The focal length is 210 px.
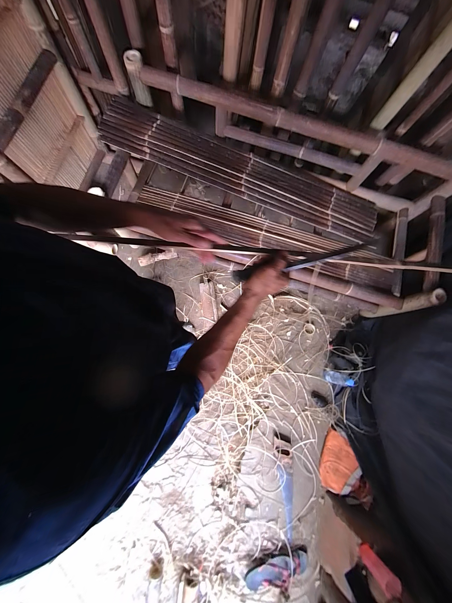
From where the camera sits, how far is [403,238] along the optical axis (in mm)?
1233

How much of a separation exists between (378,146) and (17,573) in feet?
5.00

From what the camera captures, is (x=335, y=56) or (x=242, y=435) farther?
(x=335, y=56)

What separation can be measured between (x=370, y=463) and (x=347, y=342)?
637 millimetres

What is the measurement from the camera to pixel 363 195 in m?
1.26

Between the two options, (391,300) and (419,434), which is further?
(391,300)

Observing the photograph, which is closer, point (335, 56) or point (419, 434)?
point (419, 434)

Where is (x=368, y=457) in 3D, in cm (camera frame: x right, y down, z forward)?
(76.2, 83.4, 113.4)

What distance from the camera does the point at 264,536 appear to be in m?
1.12

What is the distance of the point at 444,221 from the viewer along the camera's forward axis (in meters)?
1.10

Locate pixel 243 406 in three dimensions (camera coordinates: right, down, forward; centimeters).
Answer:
(10.7, 64.4, 129.4)

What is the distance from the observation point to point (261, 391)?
4.216ft

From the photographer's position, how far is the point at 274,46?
141.2 centimetres

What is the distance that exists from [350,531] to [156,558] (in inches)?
38.25

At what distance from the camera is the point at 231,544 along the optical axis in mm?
1118

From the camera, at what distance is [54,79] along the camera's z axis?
0.96 m

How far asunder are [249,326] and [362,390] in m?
0.78

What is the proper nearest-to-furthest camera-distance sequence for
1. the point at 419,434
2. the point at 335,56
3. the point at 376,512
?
the point at 419,434 → the point at 376,512 → the point at 335,56

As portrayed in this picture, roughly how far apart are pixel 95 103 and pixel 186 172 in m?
0.69

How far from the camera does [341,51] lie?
1484 mm

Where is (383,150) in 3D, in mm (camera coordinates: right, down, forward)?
(757, -725, 1016)

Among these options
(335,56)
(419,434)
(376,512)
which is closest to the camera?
(419,434)

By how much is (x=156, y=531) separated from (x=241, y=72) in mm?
2483
